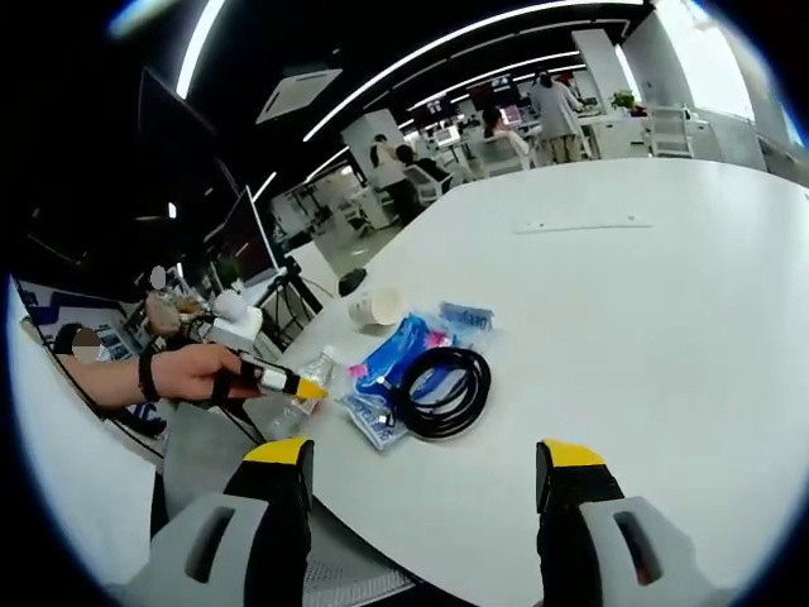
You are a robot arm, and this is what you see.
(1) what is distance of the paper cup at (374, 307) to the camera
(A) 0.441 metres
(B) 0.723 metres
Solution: A
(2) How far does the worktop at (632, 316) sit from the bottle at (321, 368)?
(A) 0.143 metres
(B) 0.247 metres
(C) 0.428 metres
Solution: C
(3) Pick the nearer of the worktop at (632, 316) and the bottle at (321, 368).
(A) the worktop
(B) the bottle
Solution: A
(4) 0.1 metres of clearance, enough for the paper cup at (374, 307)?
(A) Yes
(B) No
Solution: A
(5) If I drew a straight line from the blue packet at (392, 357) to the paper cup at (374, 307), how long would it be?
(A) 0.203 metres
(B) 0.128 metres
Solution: B
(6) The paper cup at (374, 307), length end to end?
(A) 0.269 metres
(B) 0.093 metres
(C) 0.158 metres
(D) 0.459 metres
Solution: B
